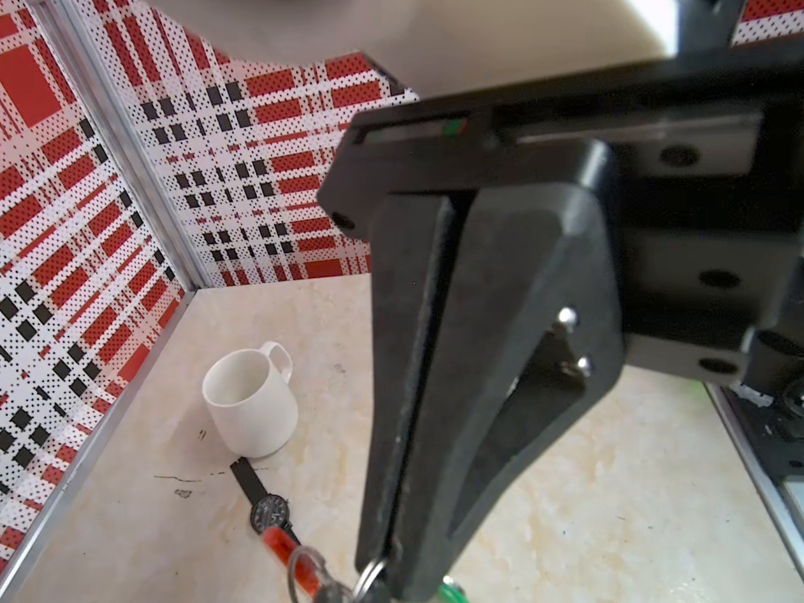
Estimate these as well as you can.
Q1. From this photo, how wide is the white mug near (257,433), in cm?
A1. 8.8

Q2. From where this photo was taken, how far away is the white mug near (257,433), in cm?
A2. 47.2

Q3. In the actual world, the black wristwatch near (270,507) is how far from the white mug near (257,433), in cm?
A3. 7.5

